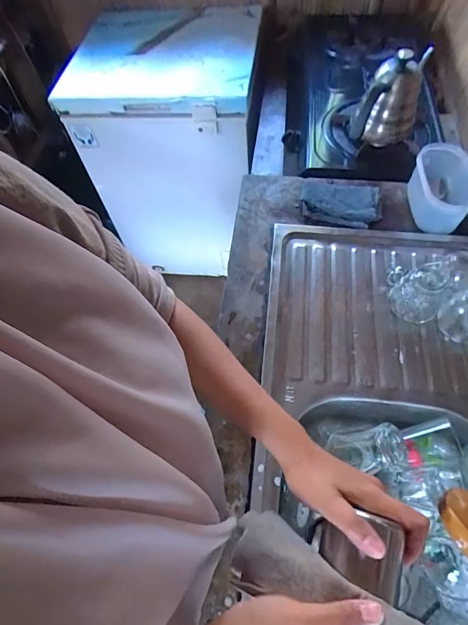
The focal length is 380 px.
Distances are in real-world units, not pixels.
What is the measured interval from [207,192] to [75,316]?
125.6 centimetres

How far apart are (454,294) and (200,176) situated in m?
0.976

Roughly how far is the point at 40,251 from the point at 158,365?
106 millimetres

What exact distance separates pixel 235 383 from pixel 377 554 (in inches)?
7.30

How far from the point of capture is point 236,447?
1.785 ft

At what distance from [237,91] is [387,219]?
0.621m

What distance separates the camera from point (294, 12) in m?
1.425

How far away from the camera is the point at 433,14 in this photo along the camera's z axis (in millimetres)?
1170

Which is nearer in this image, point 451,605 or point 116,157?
point 451,605

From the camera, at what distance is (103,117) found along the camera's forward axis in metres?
1.164

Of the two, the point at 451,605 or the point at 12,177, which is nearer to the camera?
the point at 12,177

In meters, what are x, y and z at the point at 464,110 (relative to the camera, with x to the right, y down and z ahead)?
(0.609, -0.532, 1.006)

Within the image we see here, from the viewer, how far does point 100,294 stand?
9.46 inches

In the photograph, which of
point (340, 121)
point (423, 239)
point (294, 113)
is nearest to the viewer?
point (423, 239)

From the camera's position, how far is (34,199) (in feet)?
0.754

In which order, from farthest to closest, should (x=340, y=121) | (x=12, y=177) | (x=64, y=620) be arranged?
(x=340, y=121)
(x=12, y=177)
(x=64, y=620)

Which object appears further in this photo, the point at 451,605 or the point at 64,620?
the point at 451,605

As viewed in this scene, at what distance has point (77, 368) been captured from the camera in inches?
7.72

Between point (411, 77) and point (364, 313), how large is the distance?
0.515 m

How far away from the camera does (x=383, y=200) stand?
2.541 ft

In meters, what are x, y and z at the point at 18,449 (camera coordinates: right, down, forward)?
(-0.094, 0.059, 0.162)

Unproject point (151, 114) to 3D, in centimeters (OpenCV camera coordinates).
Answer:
(-24.7, -59.5, 114.8)

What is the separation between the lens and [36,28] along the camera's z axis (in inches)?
56.93
